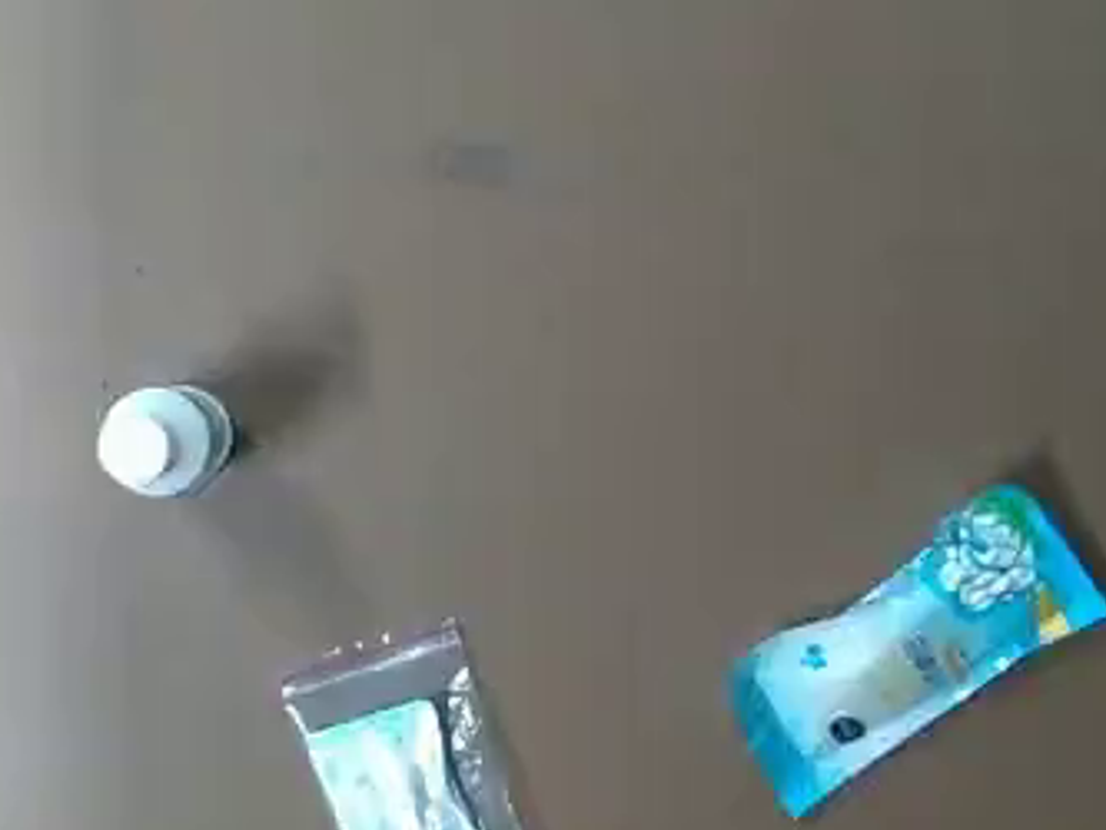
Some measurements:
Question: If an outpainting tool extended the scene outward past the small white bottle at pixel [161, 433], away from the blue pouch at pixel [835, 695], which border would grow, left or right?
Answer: left

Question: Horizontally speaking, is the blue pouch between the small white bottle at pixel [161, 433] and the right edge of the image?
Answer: yes

